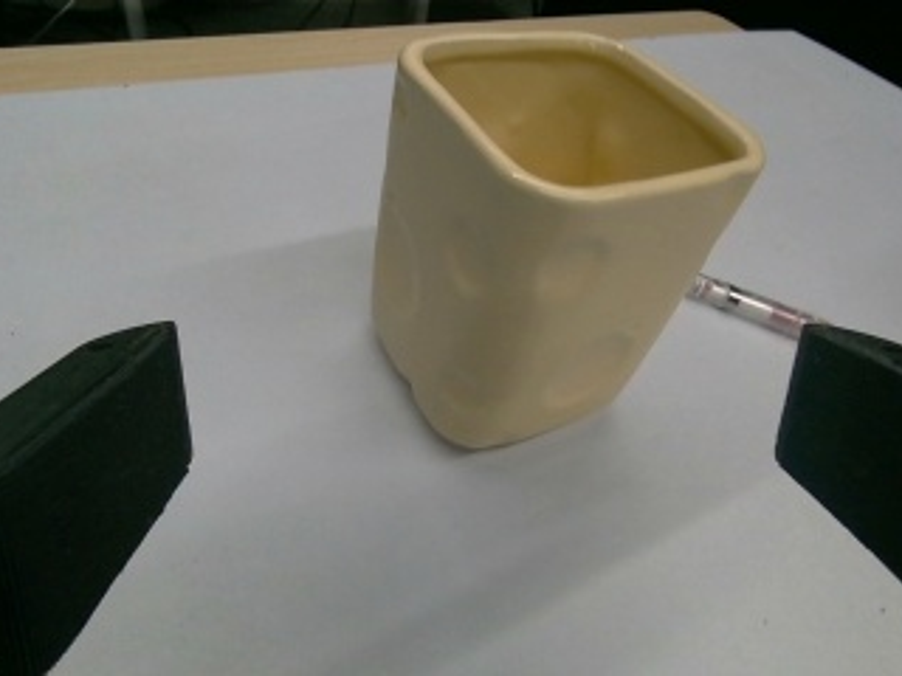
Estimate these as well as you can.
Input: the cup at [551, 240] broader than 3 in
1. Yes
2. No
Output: 1.
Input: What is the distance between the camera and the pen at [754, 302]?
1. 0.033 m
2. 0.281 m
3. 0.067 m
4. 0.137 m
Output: 2.
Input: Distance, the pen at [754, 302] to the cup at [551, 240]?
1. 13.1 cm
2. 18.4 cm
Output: 2.
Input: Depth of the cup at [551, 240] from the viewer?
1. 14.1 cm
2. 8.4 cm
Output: 1.
